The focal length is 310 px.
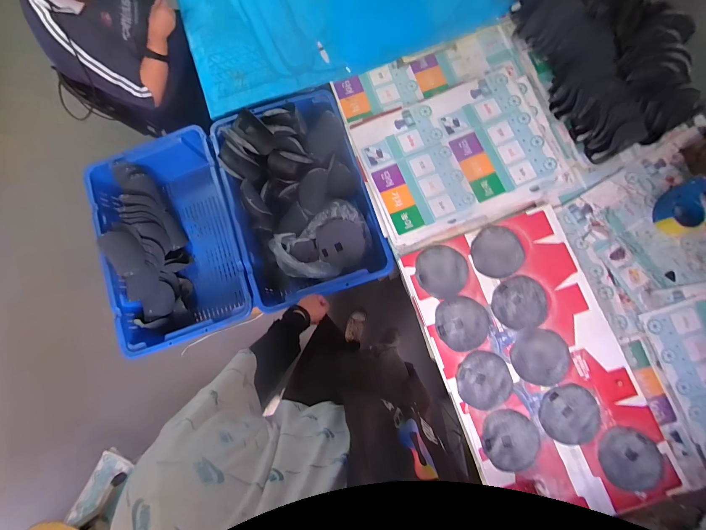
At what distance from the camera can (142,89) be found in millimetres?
1121

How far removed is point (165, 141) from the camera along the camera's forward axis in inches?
40.94

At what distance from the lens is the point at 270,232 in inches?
41.92

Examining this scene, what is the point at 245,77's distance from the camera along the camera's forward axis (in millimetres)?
1068

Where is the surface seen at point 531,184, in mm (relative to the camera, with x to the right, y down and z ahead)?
(562, -252, 961)

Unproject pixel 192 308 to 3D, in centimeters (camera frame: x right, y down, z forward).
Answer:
(-58.0, 15.9, 110.5)

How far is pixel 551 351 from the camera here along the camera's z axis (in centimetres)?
87.6

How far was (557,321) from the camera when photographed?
0.885 metres

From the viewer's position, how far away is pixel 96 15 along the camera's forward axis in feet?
3.305

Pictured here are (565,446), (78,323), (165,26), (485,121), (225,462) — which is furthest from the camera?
(78,323)

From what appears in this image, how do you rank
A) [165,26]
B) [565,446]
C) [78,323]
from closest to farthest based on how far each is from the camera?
[565,446], [165,26], [78,323]

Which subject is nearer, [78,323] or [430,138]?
[430,138]

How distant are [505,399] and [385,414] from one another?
1.981 feet

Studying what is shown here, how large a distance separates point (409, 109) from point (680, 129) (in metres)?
0.921

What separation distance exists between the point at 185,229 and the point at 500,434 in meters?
1.241

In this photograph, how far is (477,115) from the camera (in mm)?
983

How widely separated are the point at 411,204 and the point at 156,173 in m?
0.903

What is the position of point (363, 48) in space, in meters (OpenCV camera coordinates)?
(0.036, -0.748, 1.054)

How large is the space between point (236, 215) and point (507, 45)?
1089mm

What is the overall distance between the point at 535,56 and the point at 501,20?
0.186 metres

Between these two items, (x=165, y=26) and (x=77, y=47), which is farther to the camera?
(x=165, y=26)

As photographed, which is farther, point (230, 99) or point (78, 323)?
point (78, 323)

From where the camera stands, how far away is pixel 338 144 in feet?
3.382
